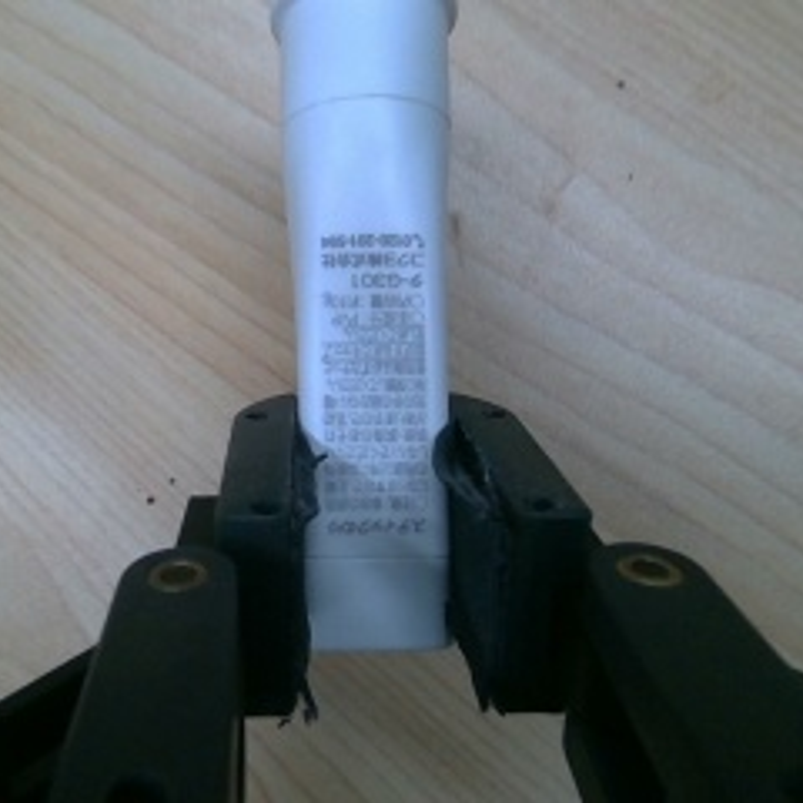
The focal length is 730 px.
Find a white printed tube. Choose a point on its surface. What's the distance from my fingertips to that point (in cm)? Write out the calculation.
Where the fingertips would meet: at (364, 443), depth ≈ 11.2 cm
White printed tube: at (363, 45), depth ≈ 7.4 cm
Forward = object depth − fingertip depth = 7.4 − 11.2 = -3.8 cm
Right of the fingertips ≈ -0.3 cm
Down from the fingertips ≈ -4.3 cm
Total distance = √(forward² + right² + down²) = √((-3.8)² + (-0.3)² + (-4.3)²) = 5.7 cm
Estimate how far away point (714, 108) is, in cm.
13.1
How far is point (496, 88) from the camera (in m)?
0.13
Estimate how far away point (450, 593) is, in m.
0.08
